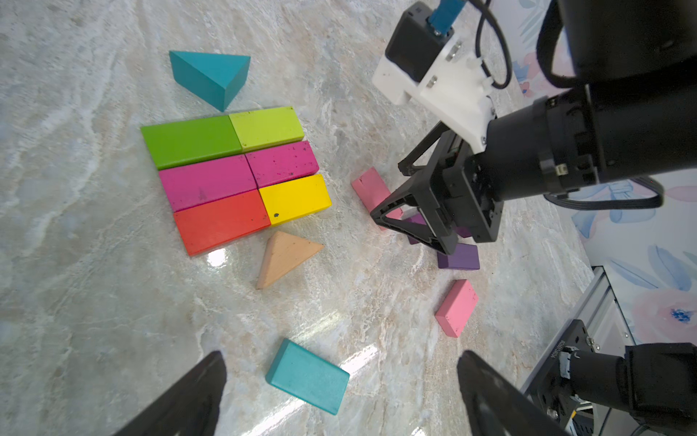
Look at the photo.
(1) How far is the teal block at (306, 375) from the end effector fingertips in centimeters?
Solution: 11.2 cm
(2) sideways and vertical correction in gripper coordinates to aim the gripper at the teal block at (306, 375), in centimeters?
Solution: 2.8 cm to the left, 9.4 cm down
